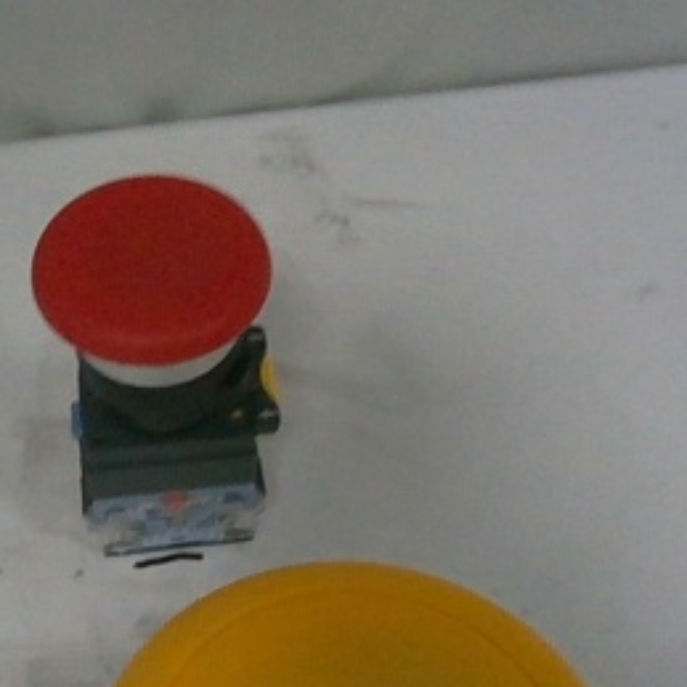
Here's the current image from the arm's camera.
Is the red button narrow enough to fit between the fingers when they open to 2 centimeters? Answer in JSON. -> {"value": false}
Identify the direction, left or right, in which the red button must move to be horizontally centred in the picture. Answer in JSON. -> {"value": "right"}
